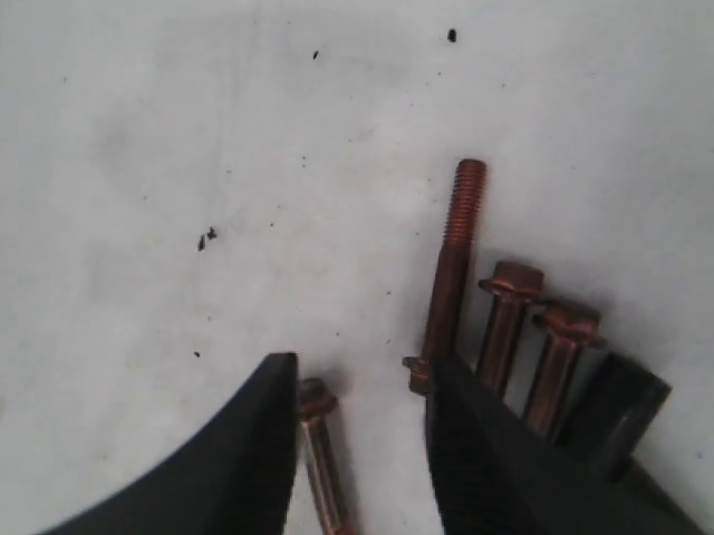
### depth of the long bolt located at <452, 269>
Report lengths in m.
The depth is 0.169 meters.

### Which is more close to camera, the white desk located at <169, 167> or the black sleeve located at <619, 407>?
The black sleeve is closer.

### If you measured straight from the white desk located at <169, 167> to point <654, 71> with a ruler, what would you get in m?
Roughly 0.166 meters in a straight line.

### Is the copper bolt located at <318, 440> farther from the camera than point <66, 459>? (Y/N)
N

### Does point <364, 377> lie beyond 0.08 meters of the camera? (Y/N)
Y

### how far away is the copper bolt located at <318, 440> from the long bolt located at <452, 269>
Report lengths in m.
The distance is about 0.072 meters.

### What's the 3D distance the black sleeve located at <619, 407> to point <364, 377> in m?
Best guess: 0.078 meters.

